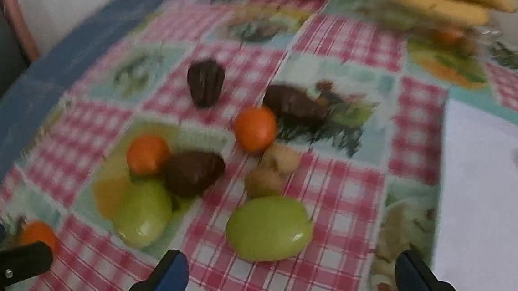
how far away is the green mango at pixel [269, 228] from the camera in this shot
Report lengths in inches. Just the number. 5.9
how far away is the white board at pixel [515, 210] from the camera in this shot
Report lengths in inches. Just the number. 6.9
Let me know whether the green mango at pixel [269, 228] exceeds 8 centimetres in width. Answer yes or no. No
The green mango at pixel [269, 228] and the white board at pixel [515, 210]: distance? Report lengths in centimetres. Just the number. 19.9
